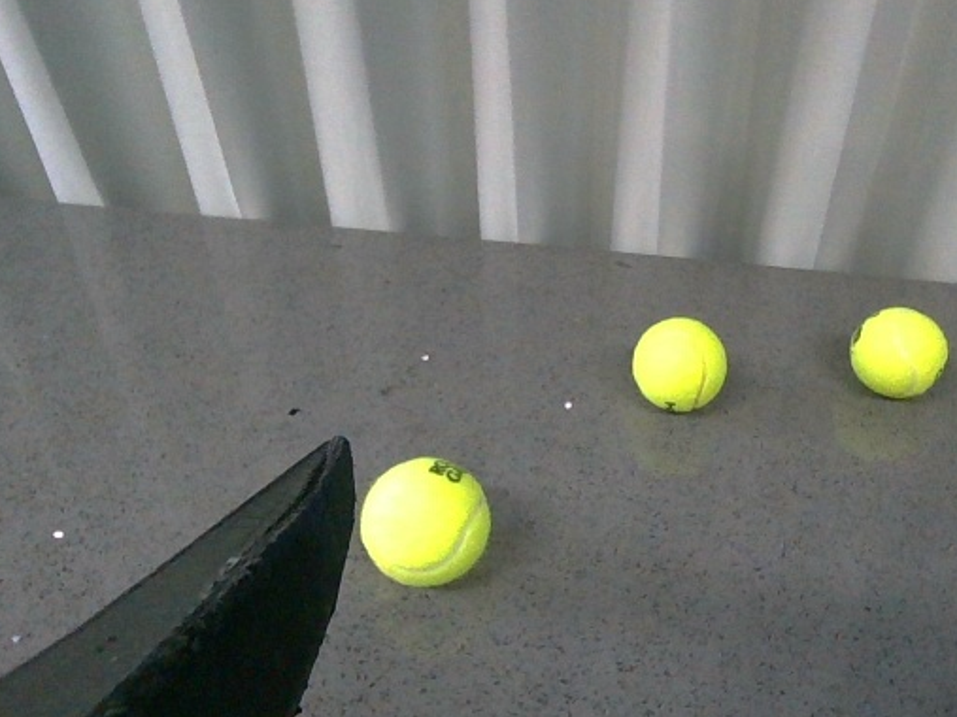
* **tool tip to the tennis ball at (425, 514):** 306 mm
